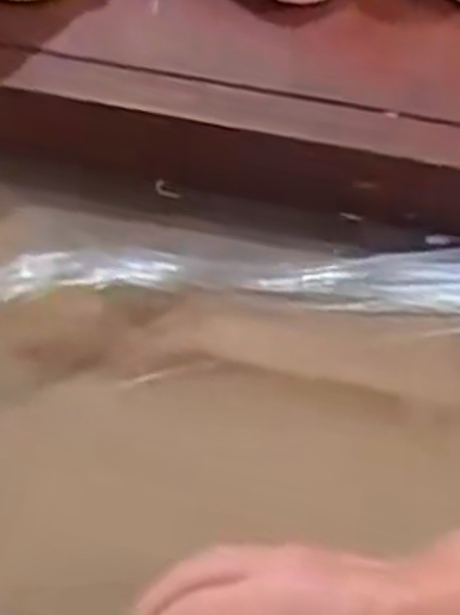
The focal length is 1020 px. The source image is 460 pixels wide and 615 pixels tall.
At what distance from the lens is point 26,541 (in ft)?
1.808

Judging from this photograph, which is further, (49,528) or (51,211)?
(51,211)

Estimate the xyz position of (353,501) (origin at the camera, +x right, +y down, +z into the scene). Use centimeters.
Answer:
(6.7, 10.4, 55.6)

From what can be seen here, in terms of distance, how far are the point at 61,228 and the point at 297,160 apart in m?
0.154

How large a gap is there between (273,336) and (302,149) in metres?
0.115

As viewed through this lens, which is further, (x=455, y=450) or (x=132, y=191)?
(x=132, y=191)

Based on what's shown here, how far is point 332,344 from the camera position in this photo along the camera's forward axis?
1.928ft

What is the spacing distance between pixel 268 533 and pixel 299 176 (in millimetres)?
216

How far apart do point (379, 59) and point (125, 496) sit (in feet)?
1.022

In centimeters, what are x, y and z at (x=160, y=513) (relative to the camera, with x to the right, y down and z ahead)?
(-3.6, 10.9, 55.4)

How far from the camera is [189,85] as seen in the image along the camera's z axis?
62.4 centimetres

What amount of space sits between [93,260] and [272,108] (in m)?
0.144

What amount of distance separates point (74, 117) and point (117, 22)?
0.075 metres

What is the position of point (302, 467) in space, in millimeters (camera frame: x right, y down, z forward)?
(40, 86, 557)

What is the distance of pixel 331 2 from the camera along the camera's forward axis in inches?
26.14

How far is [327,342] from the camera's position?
0.588m

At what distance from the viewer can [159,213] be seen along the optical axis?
65.8cm

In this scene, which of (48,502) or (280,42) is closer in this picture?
(48,502)

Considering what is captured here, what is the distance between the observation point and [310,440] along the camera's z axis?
56.0cm

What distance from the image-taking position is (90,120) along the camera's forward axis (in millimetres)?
627

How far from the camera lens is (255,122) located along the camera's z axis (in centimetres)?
60.7
